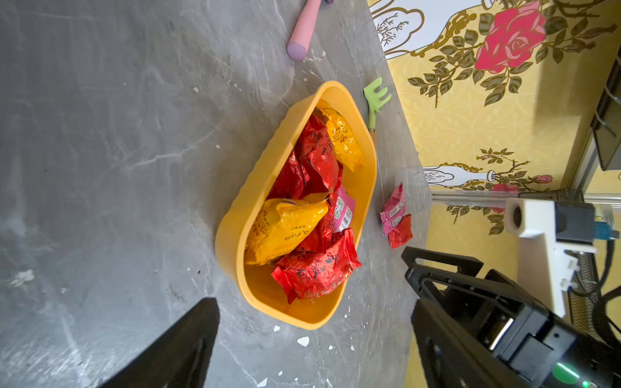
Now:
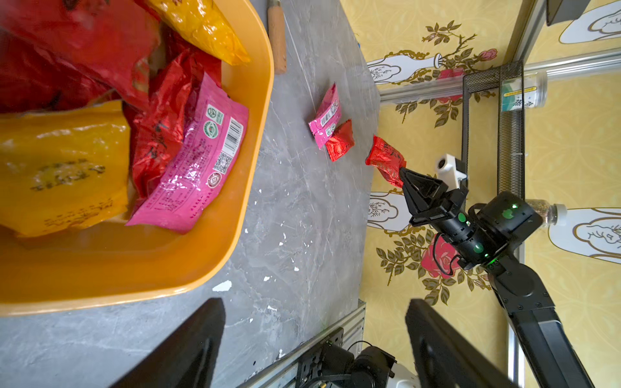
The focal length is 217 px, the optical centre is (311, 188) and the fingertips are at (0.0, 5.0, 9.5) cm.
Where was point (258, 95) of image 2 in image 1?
[364, 193]
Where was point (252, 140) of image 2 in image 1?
[356, 225]
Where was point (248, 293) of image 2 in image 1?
[317, 356]
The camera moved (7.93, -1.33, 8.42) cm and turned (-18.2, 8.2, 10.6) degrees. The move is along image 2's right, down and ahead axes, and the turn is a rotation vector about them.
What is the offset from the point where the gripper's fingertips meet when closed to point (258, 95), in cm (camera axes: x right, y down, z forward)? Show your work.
Same point in image 1: (364, 193)
Lens distortion: small
Corrected for the turn = (364, 193) rotated by (18.2, -8.2, -10.6) degrees = (327, 116)
Shift in x = 327 − 258 = 69 px
Pixels from centre = 327 − 311 = 16 px
Depth = (focal length × move right − pixels from centre × move ahead) ÷ shift = (217 × 7.93 − 16 × 8.42) ÷ 69 = (1720.81 − 134.72) ÷ 69 = 1586.09 ÷ 69 = 23.0 cm
Right of the camera ≈ -5.6 cm
Down from the camera ≈ -9.2 cm
From the fingertips = (right, down, depth) − fingertips = (-5.6, -9.2, 23.0) − (0.0, 5.0, 9.5) = (-5.6, -14.2, 13.5) cm
Between the fingers? no
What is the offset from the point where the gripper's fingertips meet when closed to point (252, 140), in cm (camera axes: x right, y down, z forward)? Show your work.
Same point in image 1: (356, 225)
Lens distortion: small
Corrected for the turn = (356, 225) rotated by (18.2, -8.2, -10.6) degrees = (324, 150)
Shift in x = 324 − 252 = 72 px
Pixels from centre = 324 − 311 = 13 px
Depth = (focal length × move right − pixels from centre × move ahead) ÷ shift = (217 × 7.93 − 13 × 8.42) ÷ 72 = (1720.81 − 109.46) ÷ 72 = 1611.35 ÷ 72 = 22.4 cm
Right of the camera ≈ -6.2 cm
Down from the camera ≈ -4.7 cm
From the fingertips = (right, down, depth) − fingertips = (-6.2, -4.7, 22.4) − (0.0, 5.0, 9.5) = (-6.2, -9.7, 12.9) cm
Between the fingers? no
